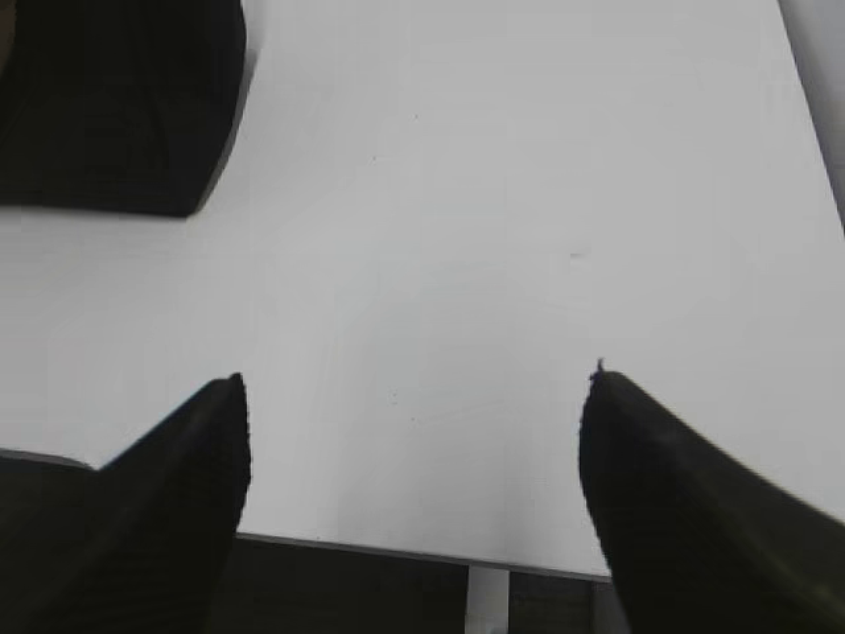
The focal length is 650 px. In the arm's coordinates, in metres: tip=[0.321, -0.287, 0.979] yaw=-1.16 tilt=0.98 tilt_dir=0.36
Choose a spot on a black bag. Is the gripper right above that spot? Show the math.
Black bag: pixel (120, 107)
Going straight down, the gripper lands at: (381, 587)
Offset right in the image ≈ -0.136 m
Offset up in the image ≈ 0.212 m
Image right, in the arm's axes = (cos(yaw), sin(yaw)) = (cos(-1.16), sin(-1.16)) = (0.399, -0.917)
Image up, in the arm's axes = (-sin(yaw), cos(yaw)) = (0.917, 0.399)
Move = offset right × image right + offset up × image up = -0.136 × (0.399, -0.917) + 0.212 × (0.917, 0.399) = (0.140, 0.209) m
Goal = tip + move = (0.321, -0.287) + (0.140, 0.209) = (0.461, -0.078) m
Distance to move = √(0.140² + 0.209²) = 0.252 m
Lined up (within 0.02 m)? 0.252 ≥ 0.02, so no
